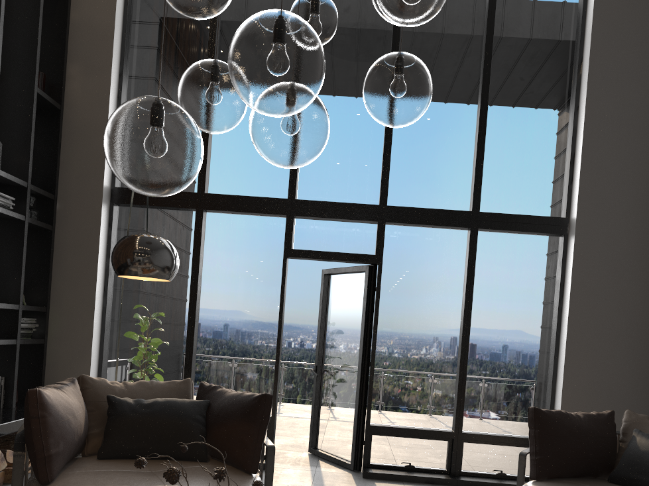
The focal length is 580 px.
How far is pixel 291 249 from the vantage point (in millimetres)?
5491

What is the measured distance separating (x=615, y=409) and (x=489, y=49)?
3465 millimetres

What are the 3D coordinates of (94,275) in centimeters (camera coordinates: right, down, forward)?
(-211, 30, 537)

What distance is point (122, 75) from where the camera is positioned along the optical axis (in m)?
5.82

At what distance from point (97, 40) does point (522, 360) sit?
491 cm

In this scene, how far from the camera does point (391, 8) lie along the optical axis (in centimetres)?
150

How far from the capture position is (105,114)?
220 inches

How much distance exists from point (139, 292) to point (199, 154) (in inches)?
174

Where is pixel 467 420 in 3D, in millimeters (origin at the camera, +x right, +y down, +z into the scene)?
(1353, 1658, 5270)

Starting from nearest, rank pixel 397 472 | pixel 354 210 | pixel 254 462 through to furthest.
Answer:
pixel 254 462 → pixel 397 472 → pixel 354 210

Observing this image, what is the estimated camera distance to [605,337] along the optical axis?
5075 millimetres

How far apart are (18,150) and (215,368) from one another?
2497 mm

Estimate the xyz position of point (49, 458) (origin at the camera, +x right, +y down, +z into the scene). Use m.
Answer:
(-1.44, 1.12, 2.91)

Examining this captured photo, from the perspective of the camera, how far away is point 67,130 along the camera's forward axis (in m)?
5.59

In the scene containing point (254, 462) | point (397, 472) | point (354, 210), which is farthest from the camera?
point (354, 210)

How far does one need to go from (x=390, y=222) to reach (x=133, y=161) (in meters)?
4.23

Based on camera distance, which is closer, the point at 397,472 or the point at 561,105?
the point at 397,472

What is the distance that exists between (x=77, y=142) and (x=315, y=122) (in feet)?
14.7

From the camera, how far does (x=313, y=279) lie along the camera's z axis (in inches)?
908

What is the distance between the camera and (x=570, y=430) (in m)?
3.86

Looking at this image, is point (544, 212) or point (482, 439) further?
point (544, 212)

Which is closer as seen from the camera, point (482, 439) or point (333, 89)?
point (482, 439)

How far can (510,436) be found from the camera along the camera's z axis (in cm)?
517
